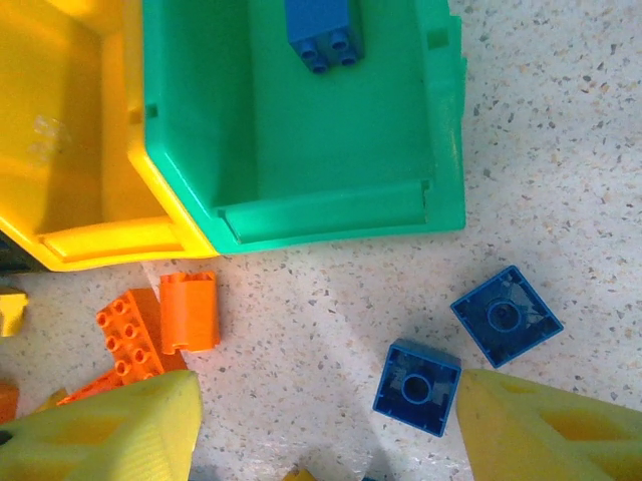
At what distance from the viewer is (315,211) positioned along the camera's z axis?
17.6 centimetres

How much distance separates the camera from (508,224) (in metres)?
0.184

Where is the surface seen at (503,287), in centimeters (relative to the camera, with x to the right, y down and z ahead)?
(7.8, 1.8, 17.0)

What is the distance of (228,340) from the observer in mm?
233

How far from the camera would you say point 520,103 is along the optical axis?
185 millimetres

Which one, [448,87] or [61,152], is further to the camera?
[61,152]

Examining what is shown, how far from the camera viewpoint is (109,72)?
10.59 inches

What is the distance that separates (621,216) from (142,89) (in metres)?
0.211

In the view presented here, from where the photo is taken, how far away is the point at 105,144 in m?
0.267

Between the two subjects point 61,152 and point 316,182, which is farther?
point 61,152

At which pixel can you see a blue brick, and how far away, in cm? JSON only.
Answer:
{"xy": [417, 387], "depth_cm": 17.8}

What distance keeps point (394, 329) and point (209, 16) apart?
0.598ft

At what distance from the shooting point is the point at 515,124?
0.185 m

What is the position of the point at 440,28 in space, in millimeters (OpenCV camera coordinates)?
(38, -69, 124)

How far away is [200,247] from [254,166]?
0.182 feet

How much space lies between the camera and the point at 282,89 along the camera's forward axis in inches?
8.81

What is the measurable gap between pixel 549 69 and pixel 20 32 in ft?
0.928
